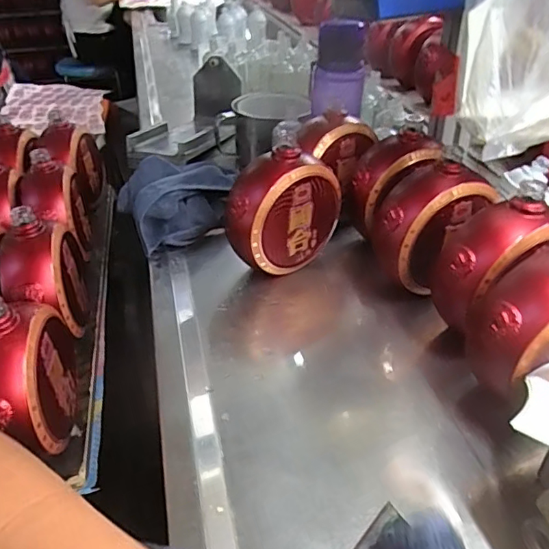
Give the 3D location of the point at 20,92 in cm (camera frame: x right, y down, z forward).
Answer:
(-91.8, -65.6, 186.2)

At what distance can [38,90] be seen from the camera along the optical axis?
1859 mm

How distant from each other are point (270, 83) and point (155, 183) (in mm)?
505

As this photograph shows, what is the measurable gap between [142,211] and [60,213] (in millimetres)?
116

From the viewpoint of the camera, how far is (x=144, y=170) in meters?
0.64

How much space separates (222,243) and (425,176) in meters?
0.29

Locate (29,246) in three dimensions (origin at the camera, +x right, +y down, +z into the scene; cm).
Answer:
(-25.4, -2.9, 53.4)

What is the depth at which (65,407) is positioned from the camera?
1.543ft

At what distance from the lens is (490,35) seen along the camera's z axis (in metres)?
0.43

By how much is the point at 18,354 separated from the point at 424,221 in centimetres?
38.2

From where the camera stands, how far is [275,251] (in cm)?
57.1

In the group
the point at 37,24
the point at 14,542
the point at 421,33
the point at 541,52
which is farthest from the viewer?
the point at 37,24

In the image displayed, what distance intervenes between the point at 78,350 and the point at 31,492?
0.38m

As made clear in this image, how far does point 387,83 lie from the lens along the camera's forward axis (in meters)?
1.16

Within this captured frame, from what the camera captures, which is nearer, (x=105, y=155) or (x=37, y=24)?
(x=105, y=155)

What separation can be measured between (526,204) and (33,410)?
443mm

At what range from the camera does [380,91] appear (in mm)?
884

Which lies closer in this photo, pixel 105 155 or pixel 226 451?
pixel 226 451

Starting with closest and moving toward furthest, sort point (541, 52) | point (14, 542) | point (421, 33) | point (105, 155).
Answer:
point (14, 542), point (541, 52), point (421, 33), point (105, 155)

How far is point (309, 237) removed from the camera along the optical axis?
58.1 centimetres

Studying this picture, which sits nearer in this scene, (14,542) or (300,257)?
(14,542)

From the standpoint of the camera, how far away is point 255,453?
0.40 meters

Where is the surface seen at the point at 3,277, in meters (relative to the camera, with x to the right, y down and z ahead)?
(-0.282, 0.003, 0.536)
